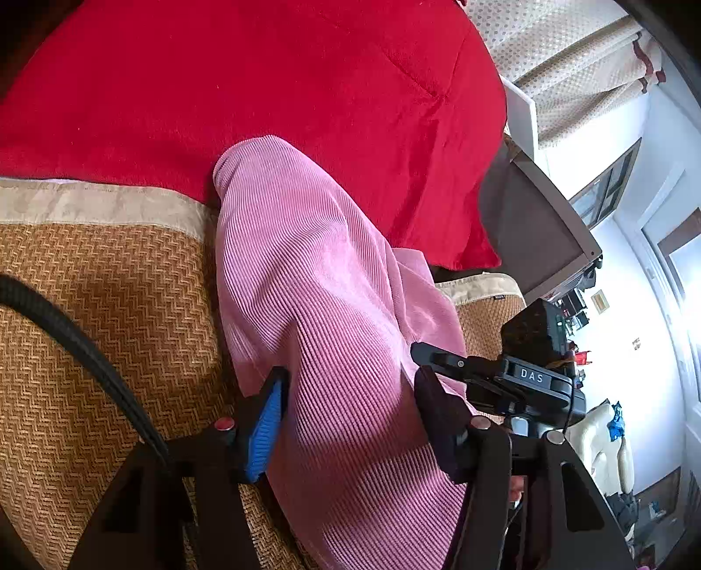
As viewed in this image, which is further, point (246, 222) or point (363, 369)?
point (246, 222)

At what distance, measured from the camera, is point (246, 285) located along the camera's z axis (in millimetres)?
135

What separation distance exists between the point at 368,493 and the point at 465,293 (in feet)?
1.647

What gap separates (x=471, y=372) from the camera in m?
0.145

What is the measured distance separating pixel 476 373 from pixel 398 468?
0.279 feet

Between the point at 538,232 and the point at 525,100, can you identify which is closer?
the point at 525,100

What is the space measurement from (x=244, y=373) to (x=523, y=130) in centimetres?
94.8

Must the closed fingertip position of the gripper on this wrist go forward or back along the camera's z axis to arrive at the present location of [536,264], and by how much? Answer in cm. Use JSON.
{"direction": "forward", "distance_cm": 59.9}

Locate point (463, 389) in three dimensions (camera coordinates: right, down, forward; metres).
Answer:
(0.085, 0.066, 0.179)

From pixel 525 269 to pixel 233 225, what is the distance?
0.896 m

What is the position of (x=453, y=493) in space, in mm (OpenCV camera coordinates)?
(40, 74, 78)

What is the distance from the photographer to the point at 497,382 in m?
0.137

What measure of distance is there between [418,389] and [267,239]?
0.112 m

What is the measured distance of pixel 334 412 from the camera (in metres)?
0.096

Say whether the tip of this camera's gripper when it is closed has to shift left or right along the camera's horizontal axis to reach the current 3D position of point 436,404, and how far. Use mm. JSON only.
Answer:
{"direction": "right", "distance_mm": 32}

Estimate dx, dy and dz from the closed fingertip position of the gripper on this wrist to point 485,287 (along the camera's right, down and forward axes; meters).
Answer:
(0.287, -0.061, 0.385)

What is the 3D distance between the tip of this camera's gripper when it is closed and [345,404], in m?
0.034

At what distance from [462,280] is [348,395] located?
1.620 feet

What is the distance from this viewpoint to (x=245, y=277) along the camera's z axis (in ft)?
0.450

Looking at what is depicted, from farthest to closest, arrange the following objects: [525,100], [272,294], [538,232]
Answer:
[538,232]
[525,100]
[272,294]

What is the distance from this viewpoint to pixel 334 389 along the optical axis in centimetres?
10.0

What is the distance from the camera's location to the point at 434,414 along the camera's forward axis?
85 millimetres

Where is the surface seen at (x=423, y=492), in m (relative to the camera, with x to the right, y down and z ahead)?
(0.028, 0.071, 0.078)

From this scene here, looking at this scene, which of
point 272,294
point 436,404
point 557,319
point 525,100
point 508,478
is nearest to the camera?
point 508,478

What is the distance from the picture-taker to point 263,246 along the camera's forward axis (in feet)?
0.473

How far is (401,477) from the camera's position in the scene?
82 millimetres
